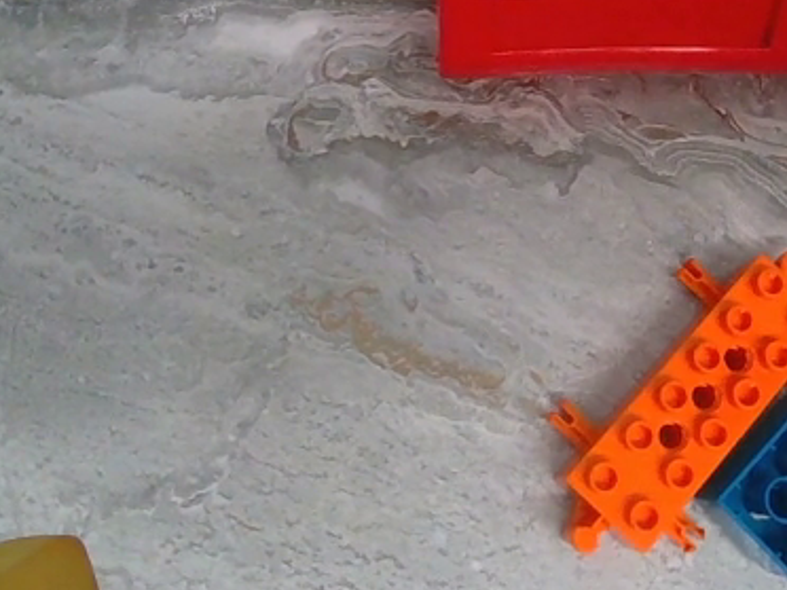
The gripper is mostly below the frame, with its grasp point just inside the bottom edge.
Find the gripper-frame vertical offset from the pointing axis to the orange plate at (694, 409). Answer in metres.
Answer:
0.073 down
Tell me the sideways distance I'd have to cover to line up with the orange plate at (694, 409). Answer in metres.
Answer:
0.058 right
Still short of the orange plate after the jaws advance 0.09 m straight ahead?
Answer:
yes
